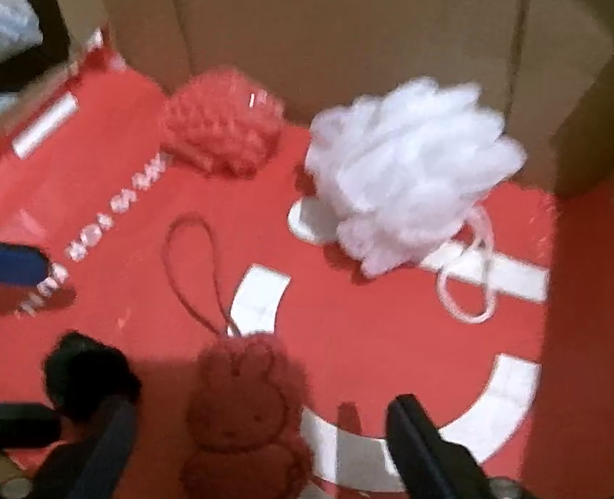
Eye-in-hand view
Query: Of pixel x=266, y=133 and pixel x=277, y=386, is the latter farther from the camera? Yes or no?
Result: no
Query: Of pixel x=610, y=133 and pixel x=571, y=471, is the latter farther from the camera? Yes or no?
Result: no
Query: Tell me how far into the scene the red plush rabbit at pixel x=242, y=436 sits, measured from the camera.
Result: around 0.123 meters
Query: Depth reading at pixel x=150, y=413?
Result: around 0.156 meters
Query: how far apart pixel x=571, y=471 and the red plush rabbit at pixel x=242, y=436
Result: around 0.116 meters
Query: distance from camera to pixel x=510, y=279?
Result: around 0.195 meters
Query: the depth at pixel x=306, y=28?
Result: around 0.231 meters
